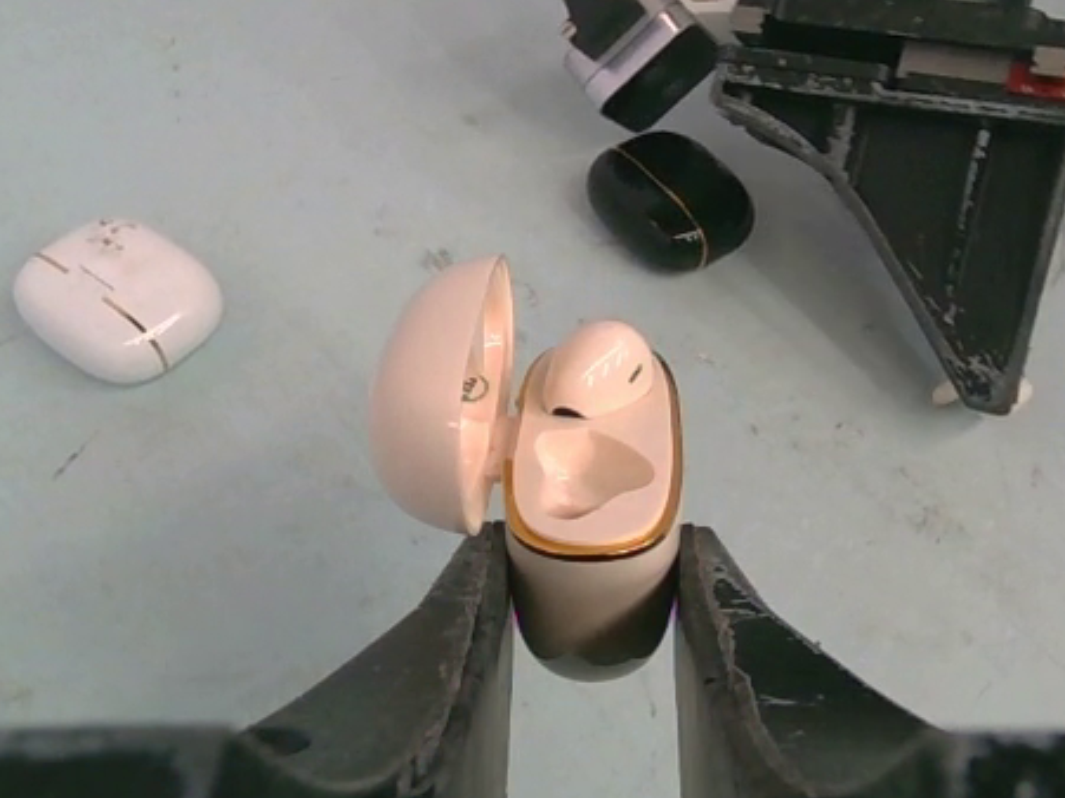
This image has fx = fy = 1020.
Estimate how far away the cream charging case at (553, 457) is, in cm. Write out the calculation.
True size: about 4.9 cm
Endpoints: (411, 301), (670, 586)
Apparent size = sqrt((670 - 411)^2 + (586 - 301)^2) = 385 px
Distance from the camera = focal length * true size / apparent size = 1020 * 4.9 / 385 = 13.0 cm
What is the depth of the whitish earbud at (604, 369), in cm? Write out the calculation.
True size: about 1.4 cm
Endpoints: (549, 369), (652, 369)
Apparent size = 652 - 549 = 103 px
Distance from the camera = focal length * true size / apparent size = 1020 * 1.4 / 103 = 13.9 cm
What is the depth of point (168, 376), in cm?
29.2
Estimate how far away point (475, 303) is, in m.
0.130
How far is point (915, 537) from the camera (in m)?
0.284
